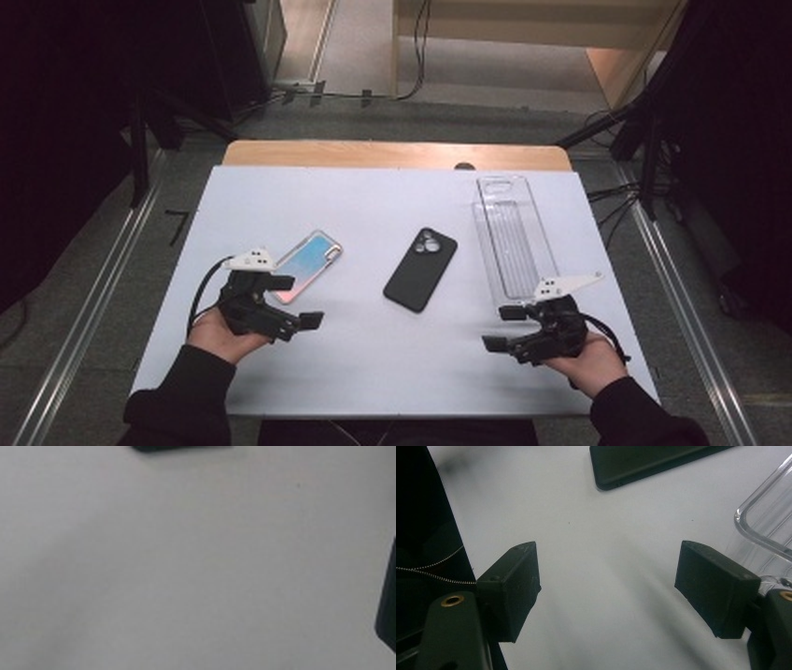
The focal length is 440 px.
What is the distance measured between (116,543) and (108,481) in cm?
3.6

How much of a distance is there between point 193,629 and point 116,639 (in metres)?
0.037

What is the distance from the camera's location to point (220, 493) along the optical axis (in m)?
0.246

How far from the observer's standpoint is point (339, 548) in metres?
0.269

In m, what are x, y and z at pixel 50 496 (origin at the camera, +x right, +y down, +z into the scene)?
(-0.069, -0.029, 0.195)

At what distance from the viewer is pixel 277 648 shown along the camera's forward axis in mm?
217

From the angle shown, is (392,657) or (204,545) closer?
(204,545)

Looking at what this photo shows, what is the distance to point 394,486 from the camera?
1.059 ft

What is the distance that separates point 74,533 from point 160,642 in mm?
63

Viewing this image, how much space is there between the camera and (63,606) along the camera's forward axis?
0.176 m

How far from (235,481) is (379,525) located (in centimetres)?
10.2

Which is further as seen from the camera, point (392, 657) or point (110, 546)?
point (392, 657)

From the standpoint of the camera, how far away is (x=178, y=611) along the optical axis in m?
0.201

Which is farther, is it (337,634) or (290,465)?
(290,465)

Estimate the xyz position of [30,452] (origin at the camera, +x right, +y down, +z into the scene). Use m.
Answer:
(-0.081, -0.052, 0.201)

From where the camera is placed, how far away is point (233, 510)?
24.4cm

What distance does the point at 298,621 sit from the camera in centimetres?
23.1

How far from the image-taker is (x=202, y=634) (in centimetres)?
20.1

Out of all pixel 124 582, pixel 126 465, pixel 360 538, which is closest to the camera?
pixel 124 582

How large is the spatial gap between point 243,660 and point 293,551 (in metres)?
0.075

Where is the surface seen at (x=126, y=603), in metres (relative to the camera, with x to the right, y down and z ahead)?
(-0.032, 0.020, 0.191)

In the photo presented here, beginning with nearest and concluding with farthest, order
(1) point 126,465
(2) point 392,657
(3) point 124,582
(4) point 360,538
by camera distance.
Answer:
1. (3) point 124,582
2. (1) point 126,465
3. (2) point 392,657
4. (4) point 360,538

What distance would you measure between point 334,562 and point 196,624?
0.101 meters
